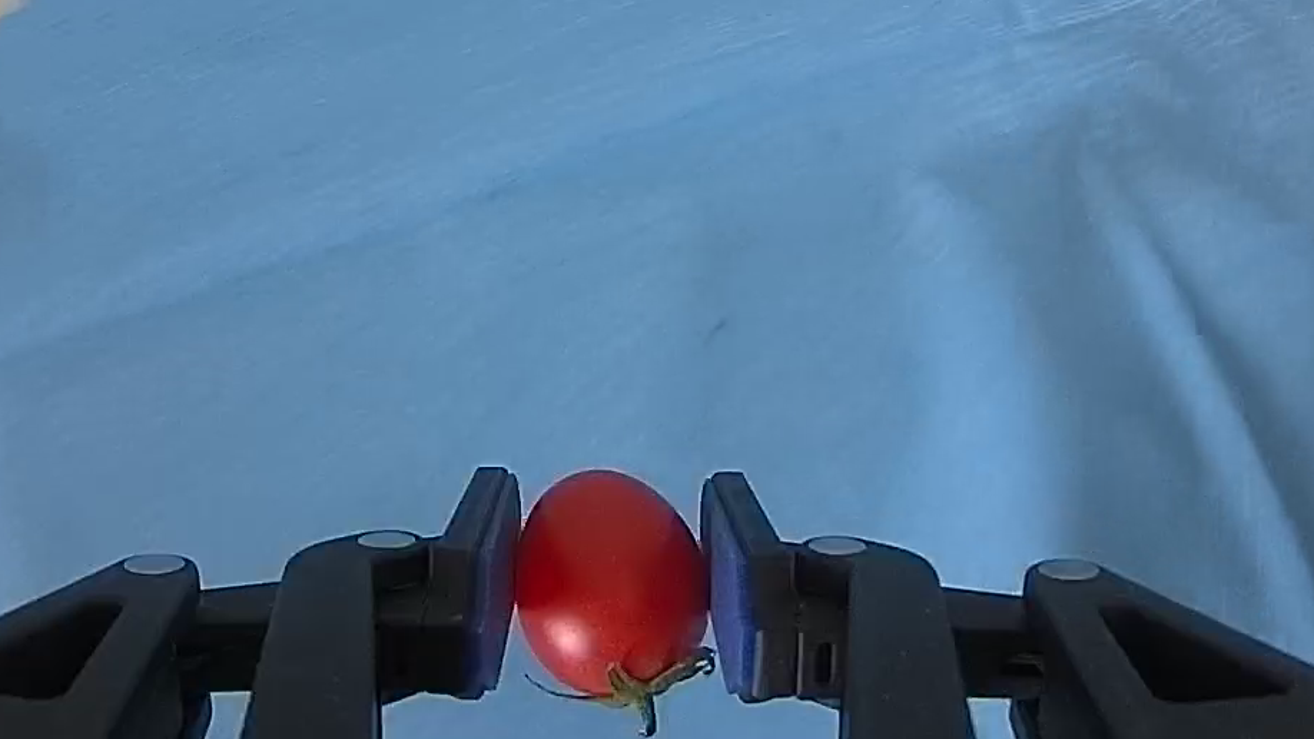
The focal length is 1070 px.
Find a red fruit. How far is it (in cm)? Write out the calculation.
Pixel: (610, 577)
Opposite edges: (547, 669), (681, 519)
Span in the image = √((681 − 547)² + (669 − 519)²) = 201 px
Actual span ≈ 2.5 cm
Depth = focal length × actual span ÷ span in the image = 1070 × 2.5 ÷ 201 = 13.3 cm
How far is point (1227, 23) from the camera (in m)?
0.273
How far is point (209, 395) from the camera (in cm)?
24.1
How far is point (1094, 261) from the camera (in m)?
0.243
